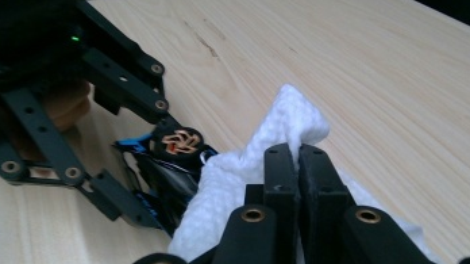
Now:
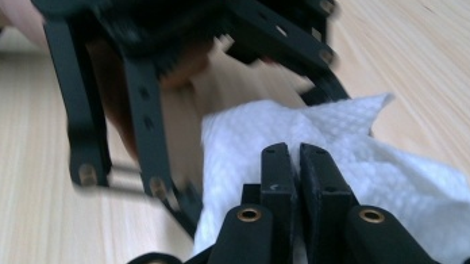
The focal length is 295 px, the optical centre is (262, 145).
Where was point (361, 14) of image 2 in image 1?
[242, 54]
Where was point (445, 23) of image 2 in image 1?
[302, 58]
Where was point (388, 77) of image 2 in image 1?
[260, 98]
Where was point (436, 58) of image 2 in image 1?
[295, 82]
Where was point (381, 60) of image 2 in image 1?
[255, 86]
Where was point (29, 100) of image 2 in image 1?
out of view
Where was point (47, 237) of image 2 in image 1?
out of view
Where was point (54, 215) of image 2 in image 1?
out of view
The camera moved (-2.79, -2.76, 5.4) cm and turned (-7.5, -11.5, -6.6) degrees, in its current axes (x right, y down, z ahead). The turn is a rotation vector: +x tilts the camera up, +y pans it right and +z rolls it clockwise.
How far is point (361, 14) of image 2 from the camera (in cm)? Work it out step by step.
Match in image 1: (242, 54)
Lens distortion: small
With the camera's turn undone = (242, 54) rotated by (7.5, 11.5, 6.6) degrees = (316, 10)
Parallax in x = 316 - 361 = -45 px
Pixels from centre = 316 - 262 = 54 px
Depth = (focal length * move right - pixels from centre * move ahead) / parallax = (295 * (-2.79) - 54 * 5.4) / (-45) = (-823.05 - 291.6) / (-45) = -1114.65 / (-45) = 24.8 cm
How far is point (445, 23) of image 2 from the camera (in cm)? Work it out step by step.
Match in image 1: (302, 58)
Lens distortion: small
With the camera's turn undone = (302, 58) rotated by (7.5, 11.5, 6.6) degrees = (382, 17)
Parallax in x = 382 - 445 = -63 px
Pixels from centre = 382 - 262 = 120 px
Depth = (focal length * move right - pixels from centre * move ahead) / parallax = (295 * (-2.79) - 120 * 5.4) / (-63) = (-823.05 - 648) / (-63) = -1471.05 / (-63) = 23.3 cm
